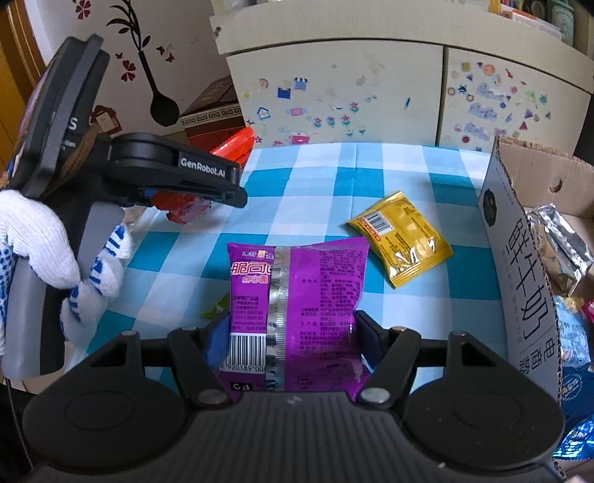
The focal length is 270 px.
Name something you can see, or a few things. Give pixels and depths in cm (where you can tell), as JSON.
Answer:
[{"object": "purple plastic snack packet", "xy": [300, 297], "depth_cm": 13.0}, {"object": "green wrapper", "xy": [215, 308]}, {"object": "open cardboard box", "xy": [519, 237], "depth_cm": 15.2}, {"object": "small yellow foil sachet", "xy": [401, 237], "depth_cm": 22.0}, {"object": "silver foil pack", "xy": [556, 237]}]

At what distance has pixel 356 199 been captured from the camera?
278mm

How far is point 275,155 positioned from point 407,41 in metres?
0.230

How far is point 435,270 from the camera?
211mm

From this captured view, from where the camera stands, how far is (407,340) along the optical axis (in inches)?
3.29

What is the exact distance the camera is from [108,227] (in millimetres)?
135

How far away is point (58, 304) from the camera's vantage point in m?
0.104

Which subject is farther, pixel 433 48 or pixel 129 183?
pixel 433 48

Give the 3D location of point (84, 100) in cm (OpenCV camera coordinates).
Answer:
(-9.8, -7.0, 8.8)

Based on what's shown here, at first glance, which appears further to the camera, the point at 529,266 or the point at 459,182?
the point at 459,182

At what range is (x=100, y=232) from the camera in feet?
0.428

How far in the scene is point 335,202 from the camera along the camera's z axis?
0.919ft

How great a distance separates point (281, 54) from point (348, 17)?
0.301 feet

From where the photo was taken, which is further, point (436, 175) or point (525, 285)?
point (436, 175)

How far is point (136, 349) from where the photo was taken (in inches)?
2.80

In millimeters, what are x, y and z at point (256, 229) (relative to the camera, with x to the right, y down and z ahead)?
(-37, -20, 276)

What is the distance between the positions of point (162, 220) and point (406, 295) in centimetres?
29.0

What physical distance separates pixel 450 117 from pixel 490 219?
0.161 metres
